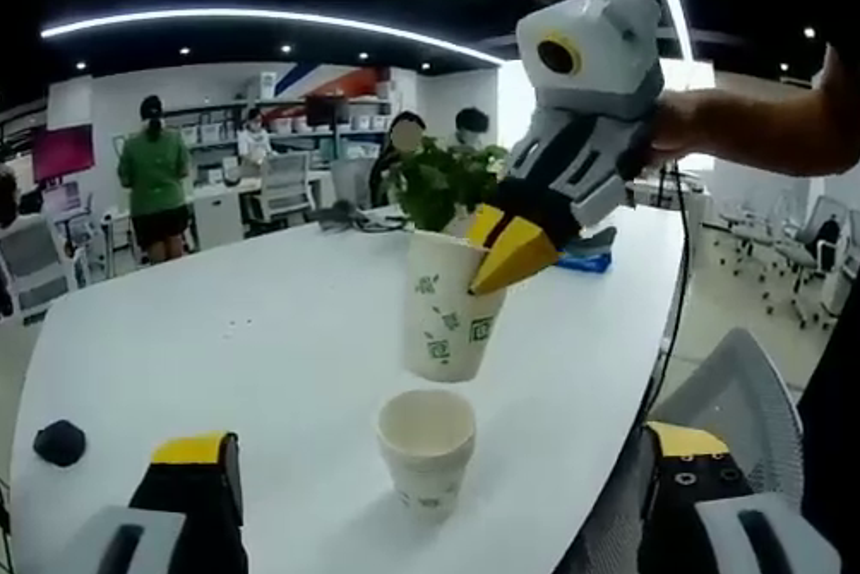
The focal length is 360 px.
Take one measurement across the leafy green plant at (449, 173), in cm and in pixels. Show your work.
Real size ≈ 28.2 cm
Edge pixels: (401, 205), (491, 146)
Apparent size = √((491 - 401)² + (205 - 146)²) = 108 px
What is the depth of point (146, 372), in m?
0.414
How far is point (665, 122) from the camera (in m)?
0.188
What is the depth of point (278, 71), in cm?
482.5
